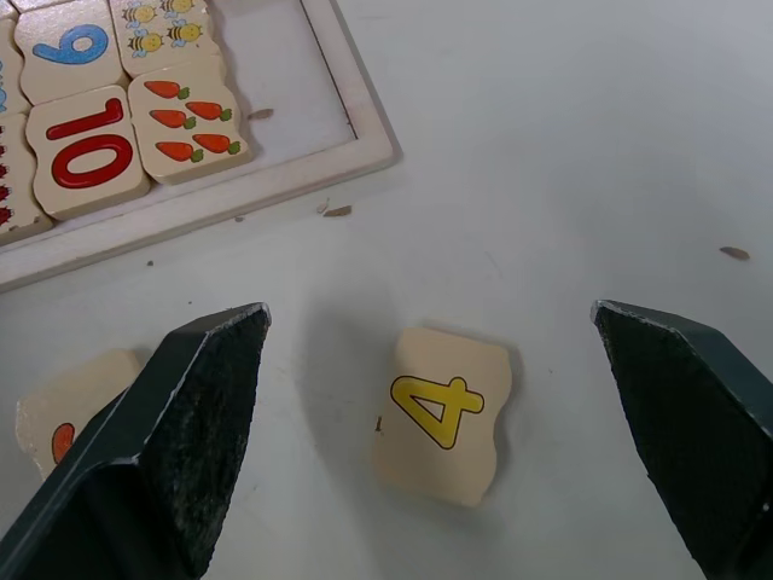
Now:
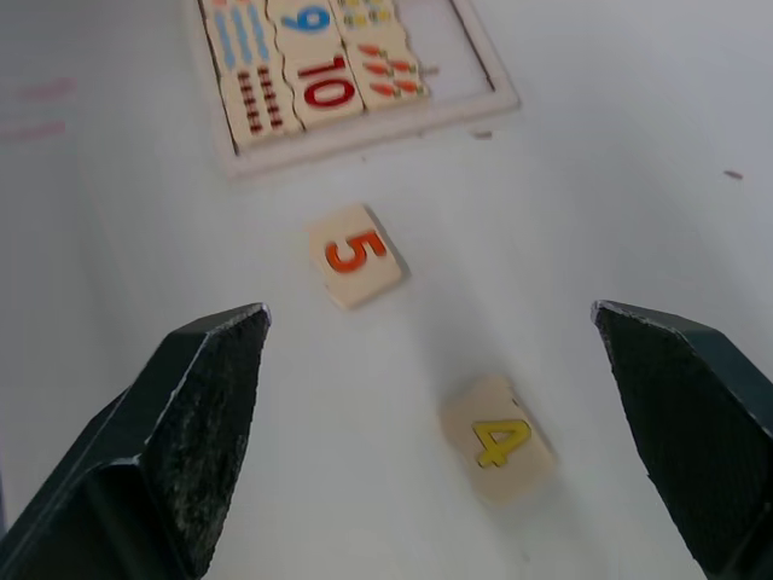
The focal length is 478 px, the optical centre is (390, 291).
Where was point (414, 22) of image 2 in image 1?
[240, 39]
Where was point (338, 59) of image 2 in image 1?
[113, 106]
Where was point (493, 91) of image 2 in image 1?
[356, 138]
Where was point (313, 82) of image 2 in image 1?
[69, 145]
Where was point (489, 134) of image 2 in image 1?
[347, 210]
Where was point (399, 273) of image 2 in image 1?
hidden
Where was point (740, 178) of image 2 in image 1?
[745, 257]
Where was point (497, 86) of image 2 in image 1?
[360, 130]
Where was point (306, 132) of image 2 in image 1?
[54, 225]
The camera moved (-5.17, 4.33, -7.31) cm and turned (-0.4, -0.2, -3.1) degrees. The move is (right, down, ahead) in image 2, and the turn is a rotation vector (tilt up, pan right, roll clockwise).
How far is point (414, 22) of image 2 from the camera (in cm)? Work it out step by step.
Same point in image 1: (240, 39)
Lens distortion: small
Corrected for the turn = (240, 39) rotated by (0.4, 0.2, 3.1) degrees = (255, 27)
Shift in x = 255 − 414 = -159 px
Pixels from centre = 255 − 390 = -135 px
Depth = (focal length × move right − pixels from centre × move ahead) ÷ shift = (478 × (-5.17) − (-135) × (-7.31)) ÷ (-159) = (-2471.26 − 986.85) ÷ (-159) = -3458.11 ÷ (-159) = 21.7 cm
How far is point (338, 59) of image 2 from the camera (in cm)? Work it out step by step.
Same point in image 1: (113, 106)
Lens distortion: small
Corrected for the turn = (113, 106) rotated by (0.4, 0.2, 3.1) degrees = (125, 88)
Shift in x = 125 − 338 = -213 px
Pixels from centre = 125 − 390 = -265 px
Depth = (focal length × move right − pixels from centre × move ahead) ÷ shift = (478 × (-5.17) − (-265) × (-7.31)) ÷ (-213) = (-2471.26 − 1937.15) ÷ (-213) = -4408.41 ÷ (-213) = 20.7 cm
